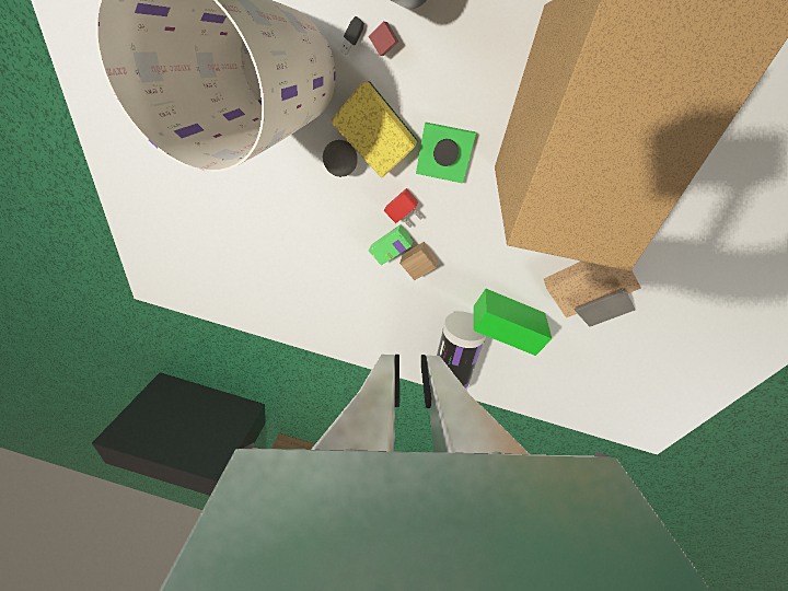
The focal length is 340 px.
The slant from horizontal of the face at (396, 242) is 0 deg.
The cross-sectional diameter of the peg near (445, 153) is 2.9 centimeters.
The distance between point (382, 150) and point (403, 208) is 7.8 centimeters.
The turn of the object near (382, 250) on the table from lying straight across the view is 39 deg.
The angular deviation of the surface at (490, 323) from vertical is 90 deg.
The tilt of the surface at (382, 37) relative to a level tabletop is 0 deg.
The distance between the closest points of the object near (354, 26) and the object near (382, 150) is 3.2 centimeters.
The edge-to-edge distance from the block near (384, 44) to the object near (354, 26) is 1.1 centimeters.
